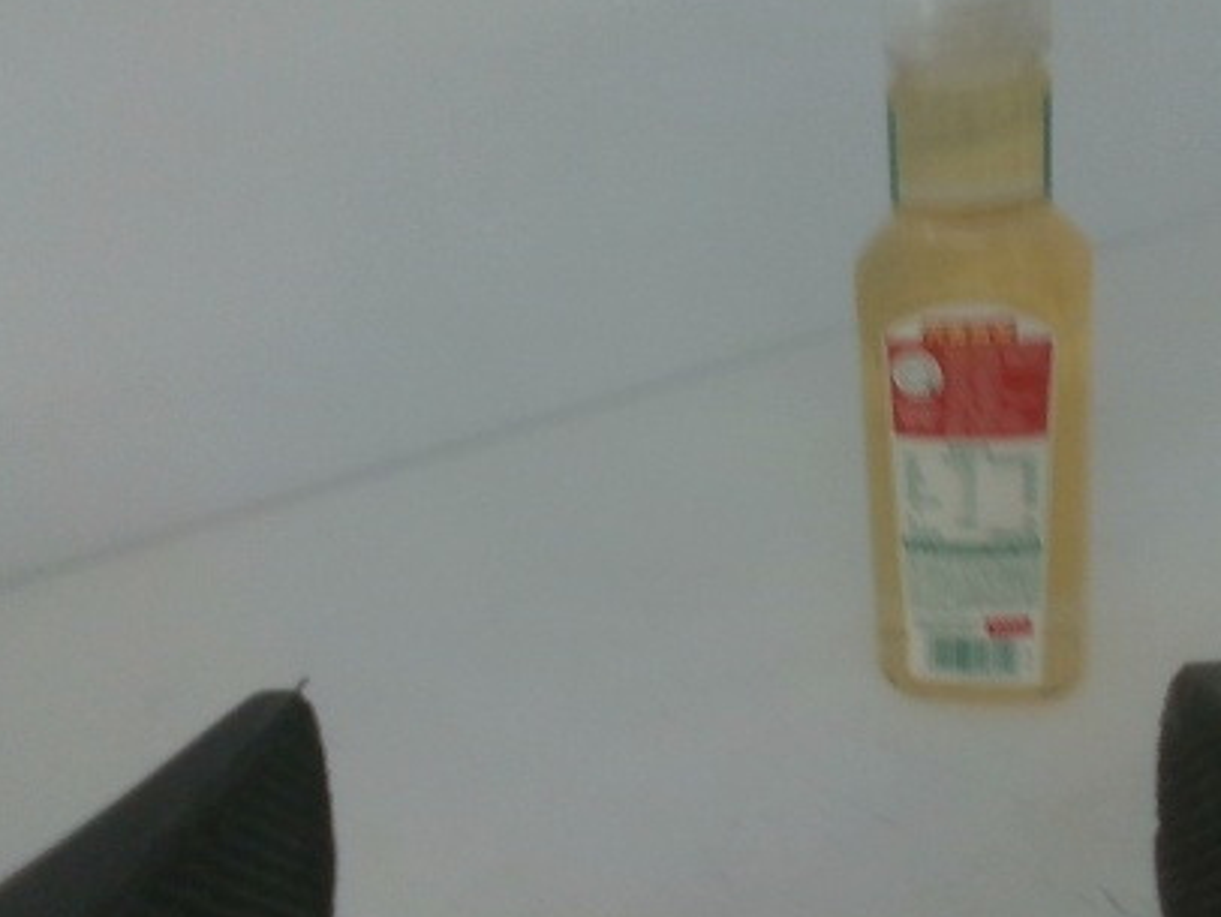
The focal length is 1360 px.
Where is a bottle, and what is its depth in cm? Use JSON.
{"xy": [975, 266], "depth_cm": 34.0}
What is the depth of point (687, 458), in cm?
56.3
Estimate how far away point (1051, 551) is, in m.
0.372
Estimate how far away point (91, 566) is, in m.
0.547
